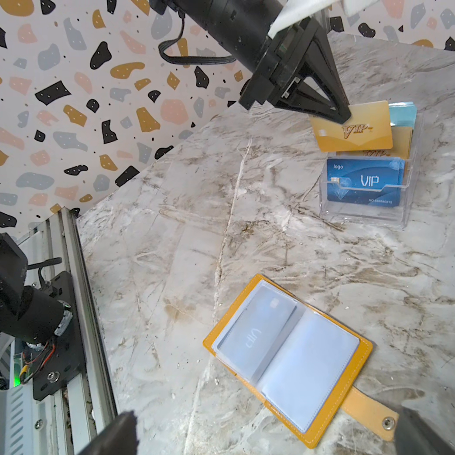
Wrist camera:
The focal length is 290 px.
### Were the photo reflected across its vertical midline, where would the gold-yellow plastic card at x=356, y=131 end up, right or left?
left

### Suppose the image were accidentally flipped left-to-right. On which side of centre would the gold-yellow plastic card at x=356, y=131 then be, left or right?
left

### Cropping in from just one edge, from which edge, top or bottom, would the pale card at x=257, y=337 survive longer than the gold-yellow plastic card at x=356, y=131?
top

